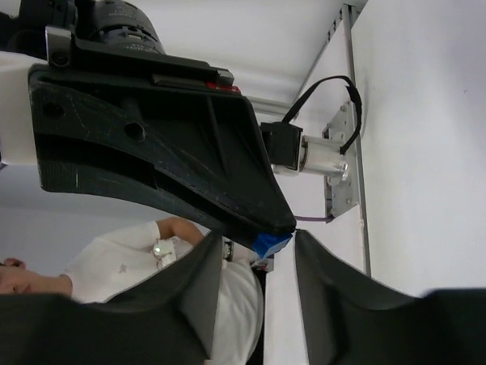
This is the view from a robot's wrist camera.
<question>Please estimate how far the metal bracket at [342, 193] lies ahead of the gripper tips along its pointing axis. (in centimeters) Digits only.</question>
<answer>27.0</answer>
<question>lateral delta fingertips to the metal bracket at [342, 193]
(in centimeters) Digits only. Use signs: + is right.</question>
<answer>14.0</answer>
